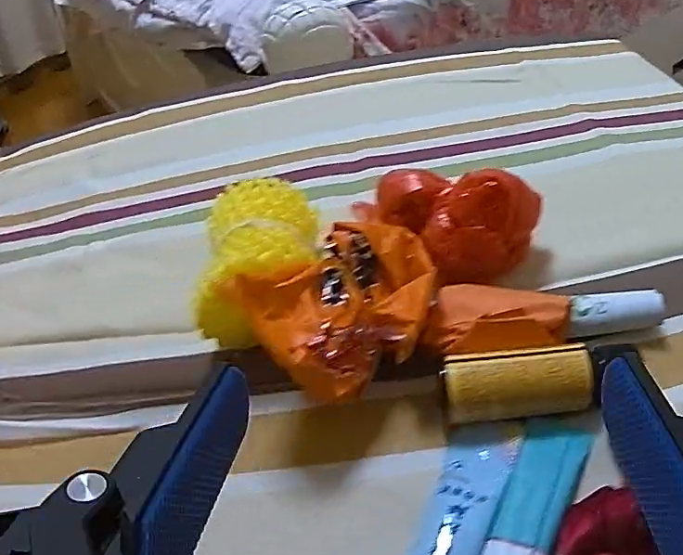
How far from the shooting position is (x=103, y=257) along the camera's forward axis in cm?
29.2

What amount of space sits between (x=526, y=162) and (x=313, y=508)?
8.29 inches

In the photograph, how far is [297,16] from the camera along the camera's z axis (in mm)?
502

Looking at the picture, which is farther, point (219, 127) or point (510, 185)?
point (219, 127)

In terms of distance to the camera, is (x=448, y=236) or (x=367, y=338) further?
(x=448, y=236)

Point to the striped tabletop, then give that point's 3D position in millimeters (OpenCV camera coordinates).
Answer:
(45, 250), at (-177, -12, 306)

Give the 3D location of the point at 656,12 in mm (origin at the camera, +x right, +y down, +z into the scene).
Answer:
(638, -541, 947)

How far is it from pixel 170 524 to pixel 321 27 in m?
0.503

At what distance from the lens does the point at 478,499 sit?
0.163 m

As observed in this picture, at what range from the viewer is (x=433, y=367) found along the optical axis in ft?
0.691

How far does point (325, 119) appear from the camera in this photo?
1.173 feet

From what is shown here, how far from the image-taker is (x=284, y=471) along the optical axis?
19.0 cm

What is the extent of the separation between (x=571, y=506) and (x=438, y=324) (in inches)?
3.20

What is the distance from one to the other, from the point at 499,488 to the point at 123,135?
1.159 feet

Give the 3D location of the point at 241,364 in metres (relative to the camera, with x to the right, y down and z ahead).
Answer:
(-0.040, 0.035, 0.225)

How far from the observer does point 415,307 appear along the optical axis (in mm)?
190

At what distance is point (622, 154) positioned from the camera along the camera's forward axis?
0.281 m

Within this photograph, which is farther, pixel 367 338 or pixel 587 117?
pixel 587 117
